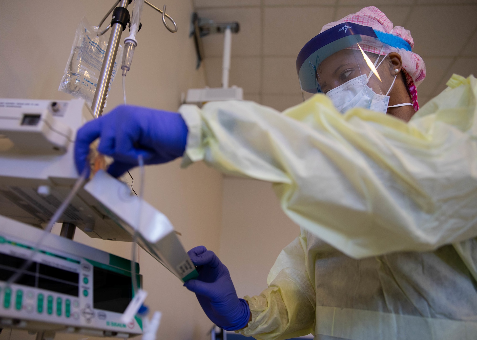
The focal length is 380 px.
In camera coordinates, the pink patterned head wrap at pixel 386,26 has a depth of 91.1cm.
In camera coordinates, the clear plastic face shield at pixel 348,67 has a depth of 85.1cm.
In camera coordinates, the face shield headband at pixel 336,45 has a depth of 87.0cm.
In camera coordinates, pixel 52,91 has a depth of 68.3cm.
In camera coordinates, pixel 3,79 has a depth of 58.1cm.
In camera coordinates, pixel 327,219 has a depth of 49.1cm.
